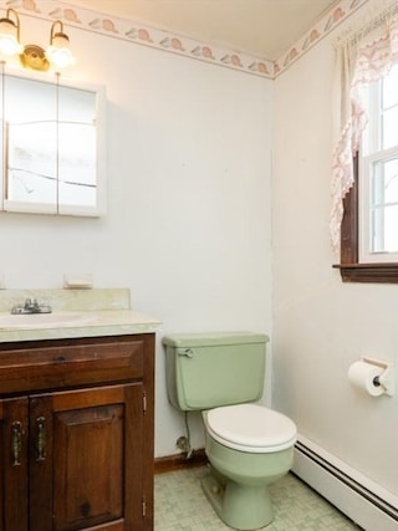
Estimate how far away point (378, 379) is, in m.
1.43
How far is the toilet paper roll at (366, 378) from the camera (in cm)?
144.0
